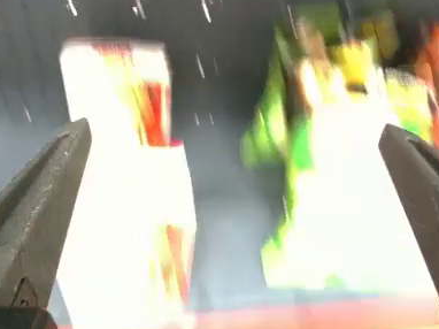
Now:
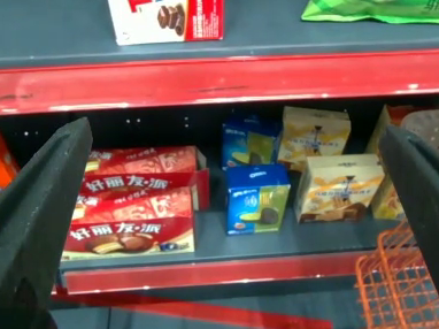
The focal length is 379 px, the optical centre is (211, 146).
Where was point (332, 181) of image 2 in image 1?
out of view
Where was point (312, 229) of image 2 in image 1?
out of view
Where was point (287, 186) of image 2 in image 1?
out of view
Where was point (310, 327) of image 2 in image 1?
out of view
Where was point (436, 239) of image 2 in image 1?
on the gripper
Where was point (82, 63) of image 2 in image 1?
out of view
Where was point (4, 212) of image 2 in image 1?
on the gripper
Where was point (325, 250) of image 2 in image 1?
out of view
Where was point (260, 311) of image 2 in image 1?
out of view
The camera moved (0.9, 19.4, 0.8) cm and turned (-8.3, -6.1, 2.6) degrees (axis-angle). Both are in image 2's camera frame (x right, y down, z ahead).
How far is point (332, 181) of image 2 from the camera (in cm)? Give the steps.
Match in image 1: out of view, so can't triangulate
Estimated depth ≈ 56.2 cm
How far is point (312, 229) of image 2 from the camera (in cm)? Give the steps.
Match in image 1: out of view, so can't triangulate
Estimated depth ≈ 64.7 cm
